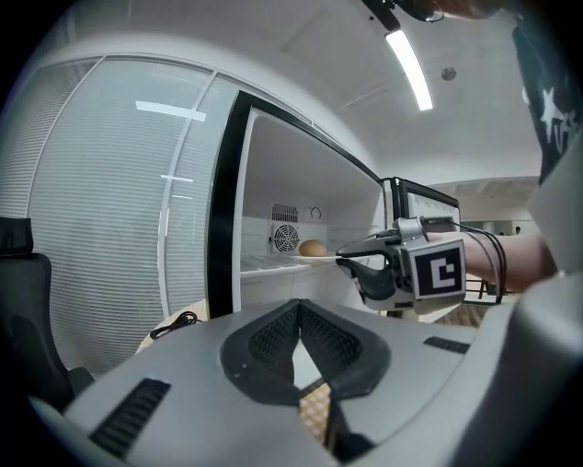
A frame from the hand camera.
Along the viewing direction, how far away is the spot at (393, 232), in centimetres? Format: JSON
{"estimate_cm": 18.3}
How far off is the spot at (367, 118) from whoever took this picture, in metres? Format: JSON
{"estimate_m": 1.995}
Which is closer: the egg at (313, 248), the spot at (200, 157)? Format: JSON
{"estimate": "egg at (313, 248)"}
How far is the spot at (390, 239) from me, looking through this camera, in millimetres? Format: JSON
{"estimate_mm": 178}
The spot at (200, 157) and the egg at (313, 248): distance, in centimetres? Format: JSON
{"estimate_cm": 94.6}
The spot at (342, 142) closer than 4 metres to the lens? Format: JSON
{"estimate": true}
